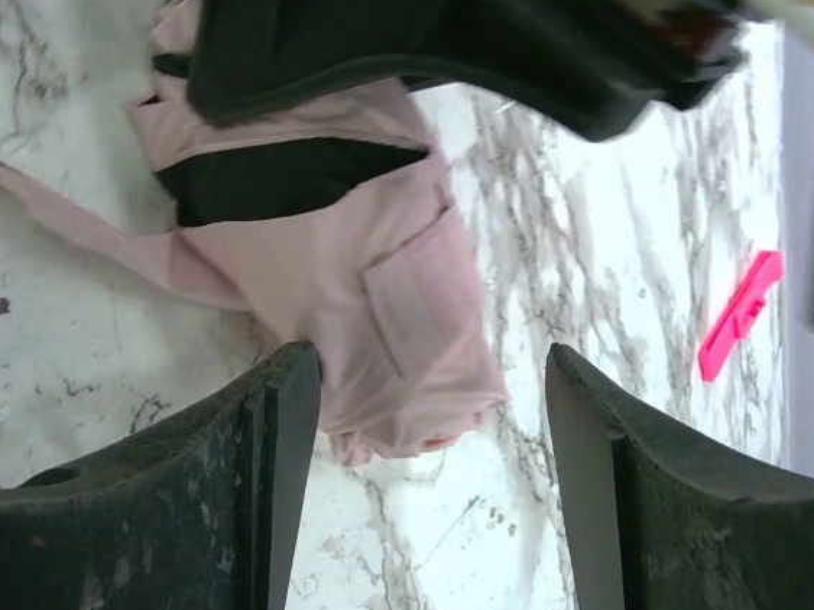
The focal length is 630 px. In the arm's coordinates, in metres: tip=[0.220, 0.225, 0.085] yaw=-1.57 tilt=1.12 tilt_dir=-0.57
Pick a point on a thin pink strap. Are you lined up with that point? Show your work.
Thin pink strap: pixel (158, 255)
Going straight down, the gripper lands at: (402, 352)
Offset right in the picture ≈ -0.035 m
Offset up in the picture ≈ 0.025 m
Picture right, in the arm's axes = (cos(yaw), sin(yaw)) = (cos(-1.57), sin(-1.57)) = (0.001, -1.000)
Picture up, in the arm's axes = (-sin(yaw), cos(yaw)) = (1.000, 0.001)
Move = offset right × picture right + offset up × picture up = -0.035 × (0.001, -1.000) + 0.025 × (1.000, 0.001) = (0.025, 0.035) m
Goal = tip + move = (0.220, 0.225) + (0.025, 0.035) = (0.245, 0.260) m
Length of the move = √(0.025² + 0.035²) = 0.043 m
Lined up (within 0.02 m)? 0.043 ≥ 0.02, so no
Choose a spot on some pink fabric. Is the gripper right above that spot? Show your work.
Pink fabric: pixel (353, 273)
Going straight down, the gripper lands at: (402, 352)
Offset right in the picture ≈ -0.013 m
Offset up in the picture ≈ 0.019 m
Picture right, in the arm's axes = (cos(yaw), sin(yaw)) = (cos(-1.57), sin(-1.57)) = (0.001, -1.000)
Picture up, in the arm's axes = (-sin(yaw), cos(yaw)) = (1.000, 0.001)
Move = offset right × picture right + offset up × picture up = -0.013 × (0.001, -1.000) + 0.019 × (1.000, 0.001) = (0.019, 0.013) m
Goal = tip + move = (0.220, 0.225) + (0.019, 0.013) = (0.239, 0.238) m
Length of the move = √(0.019² + 0.013²) = 0.023 m
Lined up (within 0.02 m)? 0.023 ≥ 0.02, so no
